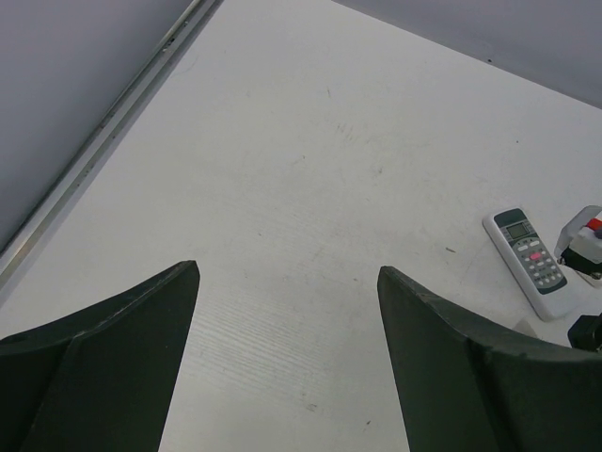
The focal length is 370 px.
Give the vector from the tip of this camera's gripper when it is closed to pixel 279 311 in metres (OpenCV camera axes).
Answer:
(-0.014, 0.061, 0.208)

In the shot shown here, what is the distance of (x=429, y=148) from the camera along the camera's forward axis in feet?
1.583

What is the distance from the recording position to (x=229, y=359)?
0.331 m

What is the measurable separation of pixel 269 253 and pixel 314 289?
59mm

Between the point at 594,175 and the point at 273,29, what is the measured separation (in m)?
0.501

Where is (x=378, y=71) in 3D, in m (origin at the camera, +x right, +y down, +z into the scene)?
(0.114, -0.228, 0.529)

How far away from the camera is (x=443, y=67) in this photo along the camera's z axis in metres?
0.559

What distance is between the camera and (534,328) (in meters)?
0.399

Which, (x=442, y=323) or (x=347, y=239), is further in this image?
(x=347, y=239)

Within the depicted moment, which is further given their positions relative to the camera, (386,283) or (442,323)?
(386,283)

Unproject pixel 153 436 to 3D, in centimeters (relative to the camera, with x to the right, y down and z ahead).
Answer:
(-4.3, 6.1, 10.8)

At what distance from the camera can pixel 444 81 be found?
1.785 feet

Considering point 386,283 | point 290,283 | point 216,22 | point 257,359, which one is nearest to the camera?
point 386,283

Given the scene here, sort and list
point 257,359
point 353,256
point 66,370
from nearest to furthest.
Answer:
point 66,370, point 257,359, point 353,256

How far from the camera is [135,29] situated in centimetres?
45.8

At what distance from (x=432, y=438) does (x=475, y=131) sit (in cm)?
51.0

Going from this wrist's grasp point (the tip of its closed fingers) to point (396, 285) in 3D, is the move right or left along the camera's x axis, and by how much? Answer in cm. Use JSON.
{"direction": "right", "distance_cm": 3.7}

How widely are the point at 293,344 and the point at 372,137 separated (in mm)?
277

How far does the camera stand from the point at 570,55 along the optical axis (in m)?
0.569

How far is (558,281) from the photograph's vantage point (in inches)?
16.16

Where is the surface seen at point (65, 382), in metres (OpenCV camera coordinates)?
(-0.044, 0.028, 0.068)

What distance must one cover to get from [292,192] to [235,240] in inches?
3.38

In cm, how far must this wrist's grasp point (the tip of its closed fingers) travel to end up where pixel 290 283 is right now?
22.5

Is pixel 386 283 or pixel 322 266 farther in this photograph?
pixel 322 266

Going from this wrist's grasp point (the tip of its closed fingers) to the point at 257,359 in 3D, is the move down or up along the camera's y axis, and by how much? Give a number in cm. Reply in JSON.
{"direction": "down", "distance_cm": 10.0}

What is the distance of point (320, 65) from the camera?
513 millimetres

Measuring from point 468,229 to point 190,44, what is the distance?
0.428 metres
